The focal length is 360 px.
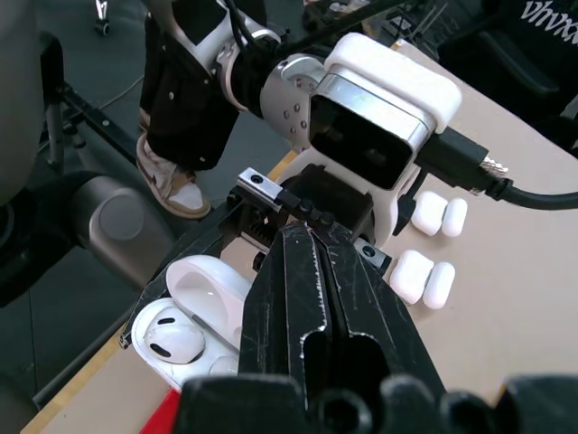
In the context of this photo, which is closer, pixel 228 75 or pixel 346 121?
pixel 346 121

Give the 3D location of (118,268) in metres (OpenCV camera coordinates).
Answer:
(-0.196, 0.063, 0.420)

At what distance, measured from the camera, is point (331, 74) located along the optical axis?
119mm

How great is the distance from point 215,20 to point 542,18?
102.5 cm

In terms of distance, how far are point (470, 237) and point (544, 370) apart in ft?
0.494

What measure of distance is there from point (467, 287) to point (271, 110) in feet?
0.927

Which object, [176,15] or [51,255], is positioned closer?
[176,15]

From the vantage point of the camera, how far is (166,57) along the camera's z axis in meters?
0.298

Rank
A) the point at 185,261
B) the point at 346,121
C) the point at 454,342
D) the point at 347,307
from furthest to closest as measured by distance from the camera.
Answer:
the point at 454,342
the point at 346,121
the point at 185,261
the point at 347,307

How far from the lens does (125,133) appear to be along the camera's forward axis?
0.976 m

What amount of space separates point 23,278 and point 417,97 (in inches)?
17.02

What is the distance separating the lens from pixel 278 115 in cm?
25.0

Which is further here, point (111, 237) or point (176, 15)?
point (111, 237)

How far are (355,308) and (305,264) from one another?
0.013 meters

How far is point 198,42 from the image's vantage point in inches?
10.95

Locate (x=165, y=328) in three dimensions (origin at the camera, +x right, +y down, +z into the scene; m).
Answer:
(-0.033, 0.032, 0.100)

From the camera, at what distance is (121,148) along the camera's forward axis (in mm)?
964

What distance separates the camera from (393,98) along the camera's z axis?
117mm

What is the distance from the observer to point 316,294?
0.064 meters

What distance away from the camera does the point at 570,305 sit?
1.348 feet

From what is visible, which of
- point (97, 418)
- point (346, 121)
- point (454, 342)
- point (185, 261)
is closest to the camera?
point (185, 261)

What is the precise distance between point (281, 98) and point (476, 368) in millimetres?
307

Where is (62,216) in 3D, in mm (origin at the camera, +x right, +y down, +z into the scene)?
(-254, 2, 404)
